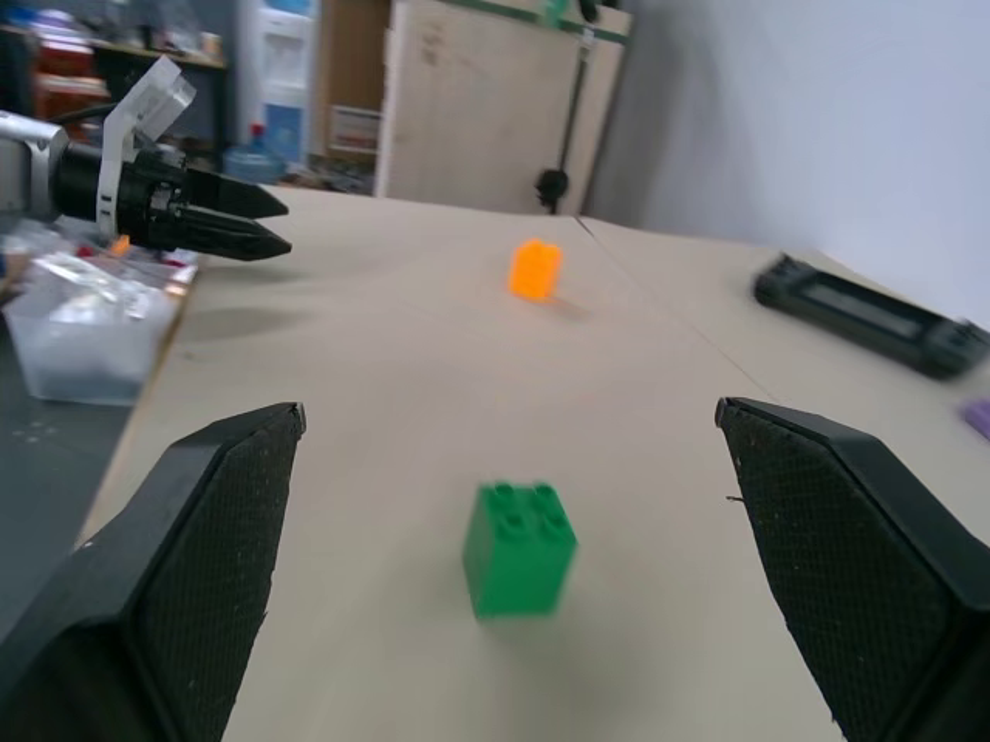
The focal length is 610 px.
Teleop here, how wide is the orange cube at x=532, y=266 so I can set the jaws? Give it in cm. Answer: 4.0 centimetres
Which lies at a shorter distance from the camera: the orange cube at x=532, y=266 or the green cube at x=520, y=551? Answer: the green cube
